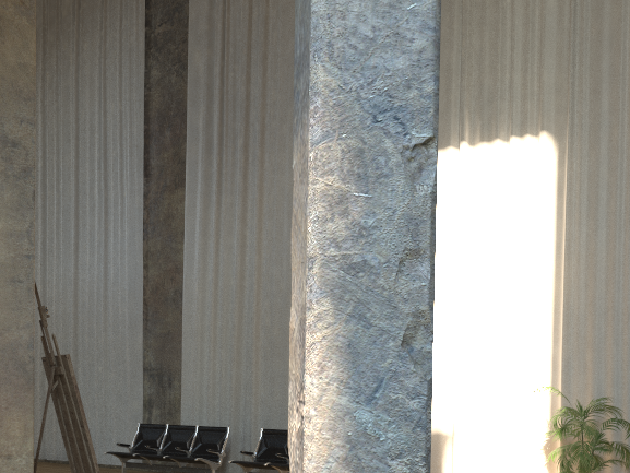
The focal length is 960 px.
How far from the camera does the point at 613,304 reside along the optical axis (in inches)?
434

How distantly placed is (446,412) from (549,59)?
4.35m

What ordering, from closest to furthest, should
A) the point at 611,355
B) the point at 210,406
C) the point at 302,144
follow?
1. the point at 302,144
2. the point at 611,355
3. the point at 210,406

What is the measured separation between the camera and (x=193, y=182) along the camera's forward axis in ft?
49.7

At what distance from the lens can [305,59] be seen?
2.57m

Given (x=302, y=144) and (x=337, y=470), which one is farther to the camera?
(x=302, y=144)

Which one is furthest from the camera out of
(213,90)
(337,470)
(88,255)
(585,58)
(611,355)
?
(88,255)

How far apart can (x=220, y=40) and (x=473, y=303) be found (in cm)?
583

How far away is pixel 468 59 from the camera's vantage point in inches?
497

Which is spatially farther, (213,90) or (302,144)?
(213,90)

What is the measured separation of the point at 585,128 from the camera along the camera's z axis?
11.6m

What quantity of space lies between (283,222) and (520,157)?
3591 mm

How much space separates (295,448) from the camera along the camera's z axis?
247cm

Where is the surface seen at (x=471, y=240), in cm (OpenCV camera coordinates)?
(195, 7, 1229)

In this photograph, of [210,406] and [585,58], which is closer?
[585,58]

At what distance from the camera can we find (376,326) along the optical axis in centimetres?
239

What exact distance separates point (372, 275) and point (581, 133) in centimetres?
976

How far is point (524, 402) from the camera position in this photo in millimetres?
11482

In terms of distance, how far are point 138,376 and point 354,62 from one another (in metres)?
13.5

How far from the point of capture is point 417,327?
7.96 feet

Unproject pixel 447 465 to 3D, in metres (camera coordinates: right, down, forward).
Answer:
(1.69, 2.88, 11.97)

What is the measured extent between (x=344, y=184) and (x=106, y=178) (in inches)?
567

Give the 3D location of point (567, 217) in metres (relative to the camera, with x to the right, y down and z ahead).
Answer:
(2.92, -0.19, 11.49)
